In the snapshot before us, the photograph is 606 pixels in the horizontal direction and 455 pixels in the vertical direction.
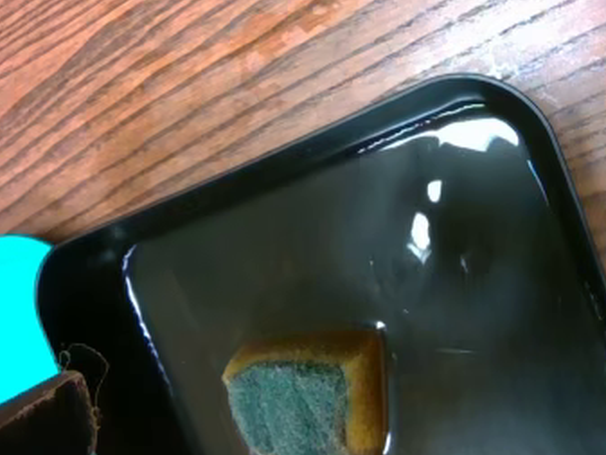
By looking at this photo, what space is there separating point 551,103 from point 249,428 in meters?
0.148

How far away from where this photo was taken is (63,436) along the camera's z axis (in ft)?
0.310

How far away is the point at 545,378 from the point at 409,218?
0.225ft

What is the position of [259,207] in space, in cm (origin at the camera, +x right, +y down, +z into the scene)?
(-1.5, -0.8, 21.9)

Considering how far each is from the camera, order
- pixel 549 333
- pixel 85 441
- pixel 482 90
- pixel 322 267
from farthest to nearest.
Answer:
pixel 322 267
pixel 549 333
pixel 482 90
pixel 85 441

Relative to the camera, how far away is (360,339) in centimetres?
20.6

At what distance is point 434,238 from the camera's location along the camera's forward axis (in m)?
0.192

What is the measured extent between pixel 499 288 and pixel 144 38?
16.3cm

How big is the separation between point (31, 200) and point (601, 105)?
238 mm

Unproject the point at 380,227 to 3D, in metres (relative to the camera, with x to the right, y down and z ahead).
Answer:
(0.027, 0.000, 0.200)

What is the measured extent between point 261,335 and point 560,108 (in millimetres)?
136

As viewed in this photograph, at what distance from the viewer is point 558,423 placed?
18.7cm

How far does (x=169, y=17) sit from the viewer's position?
0.225m

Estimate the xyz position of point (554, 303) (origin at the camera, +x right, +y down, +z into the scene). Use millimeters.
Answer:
(80, 24, 179)

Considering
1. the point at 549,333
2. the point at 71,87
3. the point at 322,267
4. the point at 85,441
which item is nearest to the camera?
the point at 85,441

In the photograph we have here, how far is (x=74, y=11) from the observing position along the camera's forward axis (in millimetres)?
244

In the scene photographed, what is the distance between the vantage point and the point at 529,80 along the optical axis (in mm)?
174

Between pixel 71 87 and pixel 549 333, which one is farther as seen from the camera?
pixel 71 87

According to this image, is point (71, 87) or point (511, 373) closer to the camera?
point (511, 373)

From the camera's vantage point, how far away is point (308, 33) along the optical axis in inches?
7.96

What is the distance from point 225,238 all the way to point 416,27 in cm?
10.5

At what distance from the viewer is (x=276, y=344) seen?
0.725ft

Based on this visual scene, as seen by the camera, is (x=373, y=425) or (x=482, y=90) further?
(x=373, y=425)
